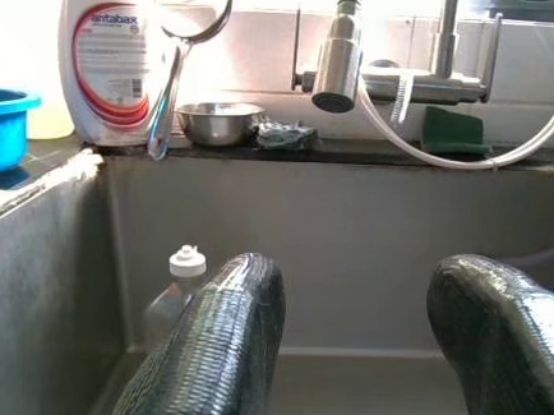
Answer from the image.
The z-distance from the camera to pixel [118, 285] is 0.532 meters.
In this image, the depth of pixel [490, 268] is roughly 0.081 meters.
The distance between the lens and pixel [423, 171] is 0.494 meters.
In this image, the depth of pixel [471, 59] is roughly 0.496 meters.
The range from the camera to pixel [478, 261] is 0.086 meters.
The camera is separated from pixel [35, 197] by 0.385 meters.
